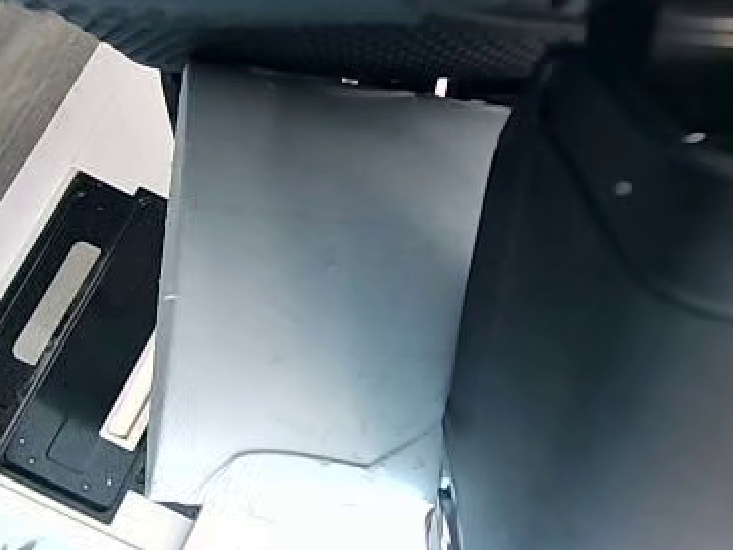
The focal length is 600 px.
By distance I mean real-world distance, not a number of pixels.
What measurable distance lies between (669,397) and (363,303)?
41 millimetres

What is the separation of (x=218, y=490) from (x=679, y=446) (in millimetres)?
61

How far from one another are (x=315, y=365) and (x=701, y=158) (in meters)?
0.05

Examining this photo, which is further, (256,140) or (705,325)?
(256,140)

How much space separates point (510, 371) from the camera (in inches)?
2.40

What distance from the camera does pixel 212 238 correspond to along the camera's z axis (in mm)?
80

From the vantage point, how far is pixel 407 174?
0.08 metres

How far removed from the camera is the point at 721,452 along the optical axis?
0.05 metres

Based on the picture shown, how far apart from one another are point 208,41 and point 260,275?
0.03 metres

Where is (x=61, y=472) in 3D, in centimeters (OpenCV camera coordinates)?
(-51.5, 33.5, 102.1)

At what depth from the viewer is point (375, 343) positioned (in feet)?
0.27

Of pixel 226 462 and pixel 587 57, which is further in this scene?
pixel 226 462

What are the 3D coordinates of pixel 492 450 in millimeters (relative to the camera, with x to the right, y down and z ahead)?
(14, 19, 65)

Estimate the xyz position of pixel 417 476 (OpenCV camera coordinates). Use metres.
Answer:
(0.007, 0.028, 0.085)

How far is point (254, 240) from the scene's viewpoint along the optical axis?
0.08 meters

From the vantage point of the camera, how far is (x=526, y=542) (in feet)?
0.20

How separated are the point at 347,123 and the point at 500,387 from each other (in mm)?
43

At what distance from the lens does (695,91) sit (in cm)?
4.7

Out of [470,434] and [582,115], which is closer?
[582,115]

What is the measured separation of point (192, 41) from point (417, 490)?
0.222 ft

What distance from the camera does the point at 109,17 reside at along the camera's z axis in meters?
0.07
